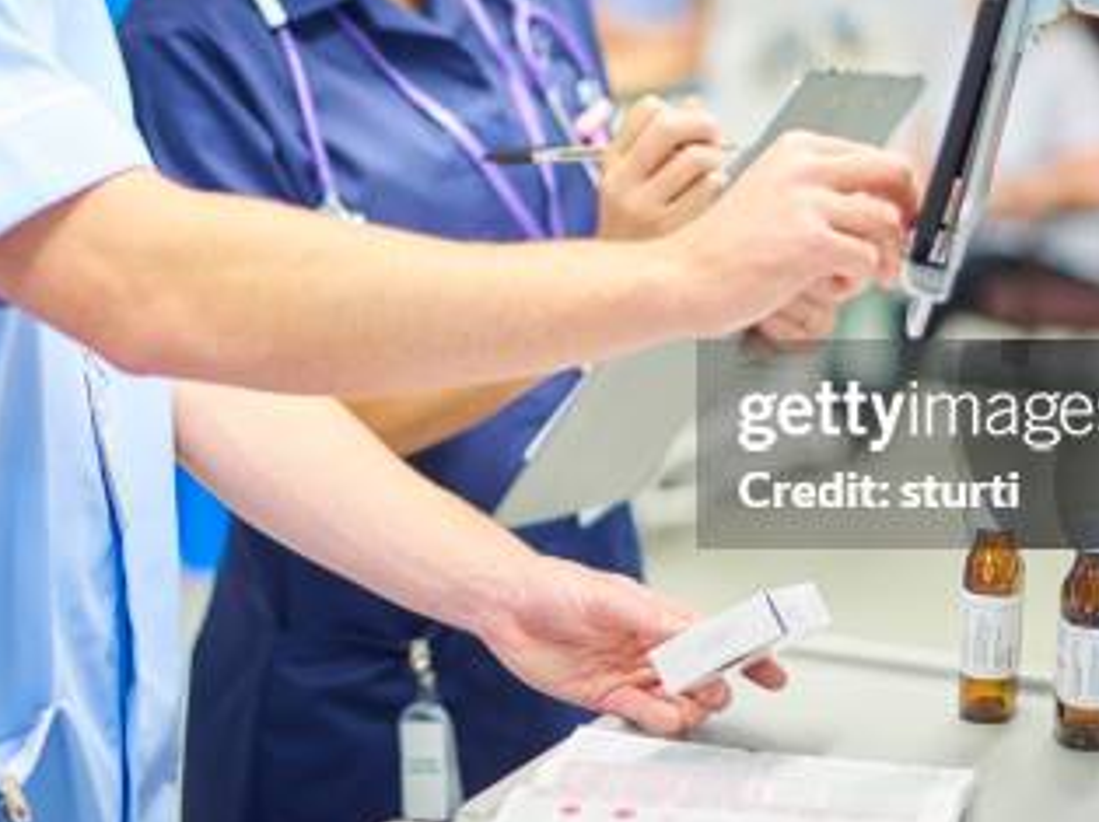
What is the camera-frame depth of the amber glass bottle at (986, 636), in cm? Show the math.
Opposite edges: (994, 526), (983, 724)
Real size across the line of sight ≈ 13.2 cm
Size in the image = √((994 − 983)² + (724 − 526)²) = 198 px
Focal length ≈ 2310 px
Distance from the camera = focal length × real size ÷ size in the image = 2310 × 13.2 ÷ 198 = 154.0 cm
